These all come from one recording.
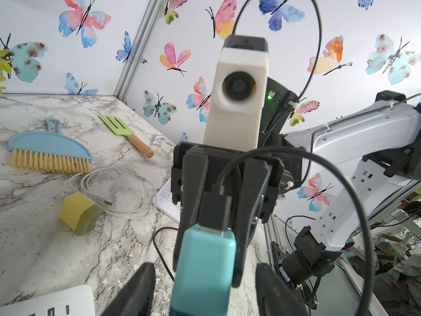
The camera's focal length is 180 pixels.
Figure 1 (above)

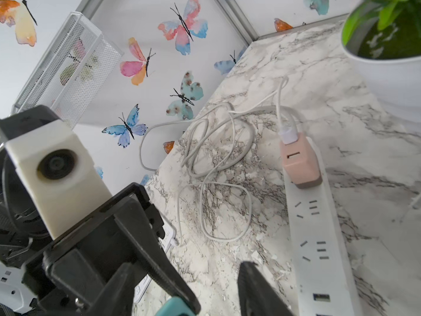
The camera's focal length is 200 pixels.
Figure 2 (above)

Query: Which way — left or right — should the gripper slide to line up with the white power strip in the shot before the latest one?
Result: left
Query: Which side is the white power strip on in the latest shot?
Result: right
